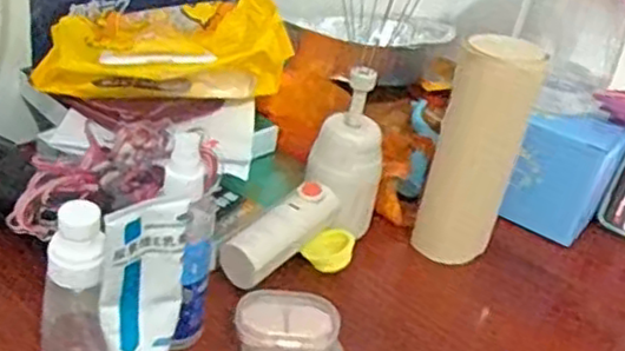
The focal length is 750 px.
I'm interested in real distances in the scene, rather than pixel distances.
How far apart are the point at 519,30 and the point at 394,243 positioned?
0.657 feet

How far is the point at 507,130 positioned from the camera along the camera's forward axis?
1.734 ft

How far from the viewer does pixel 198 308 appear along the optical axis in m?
0.452

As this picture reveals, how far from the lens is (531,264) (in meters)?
0.635

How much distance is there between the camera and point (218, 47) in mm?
633

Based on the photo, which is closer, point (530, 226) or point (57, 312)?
point (57, 312)

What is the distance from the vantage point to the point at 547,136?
1.933 feet

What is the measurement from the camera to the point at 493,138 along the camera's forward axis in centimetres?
53.0

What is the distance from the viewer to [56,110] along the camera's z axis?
0.593 metres

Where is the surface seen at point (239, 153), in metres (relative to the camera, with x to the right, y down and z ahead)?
(-0.054, -0.016, 0.559)

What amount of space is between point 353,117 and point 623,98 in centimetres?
21.5

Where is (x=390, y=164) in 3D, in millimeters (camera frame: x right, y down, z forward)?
(61, -10, 608)

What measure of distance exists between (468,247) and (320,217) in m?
0.116

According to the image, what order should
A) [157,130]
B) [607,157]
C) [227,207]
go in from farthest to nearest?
[607,157], [227,207], [157,130]

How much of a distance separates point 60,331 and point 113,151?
11.0 centimetres

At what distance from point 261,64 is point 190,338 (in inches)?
8.93

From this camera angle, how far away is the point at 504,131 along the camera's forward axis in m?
0.528

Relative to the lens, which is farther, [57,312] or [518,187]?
[518,187]

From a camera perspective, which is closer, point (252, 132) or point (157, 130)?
point (157, 130)

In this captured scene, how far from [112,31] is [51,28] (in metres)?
0.052

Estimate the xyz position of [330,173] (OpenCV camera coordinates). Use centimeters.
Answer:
(1.2, -0.2, 54.1)

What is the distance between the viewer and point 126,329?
39.9 centimetres

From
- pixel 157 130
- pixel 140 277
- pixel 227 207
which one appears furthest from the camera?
pixel 227 207
